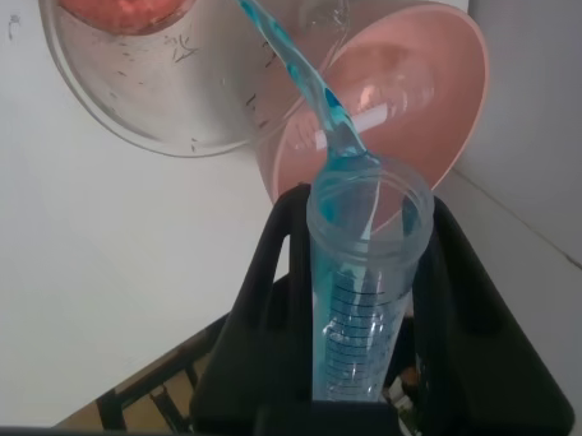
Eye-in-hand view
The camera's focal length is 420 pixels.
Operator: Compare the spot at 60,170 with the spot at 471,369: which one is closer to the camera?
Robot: spot at 471,369
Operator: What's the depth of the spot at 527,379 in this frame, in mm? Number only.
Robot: 66
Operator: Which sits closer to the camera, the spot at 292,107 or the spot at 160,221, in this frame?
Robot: spot at 292,107
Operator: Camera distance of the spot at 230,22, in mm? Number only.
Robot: 219
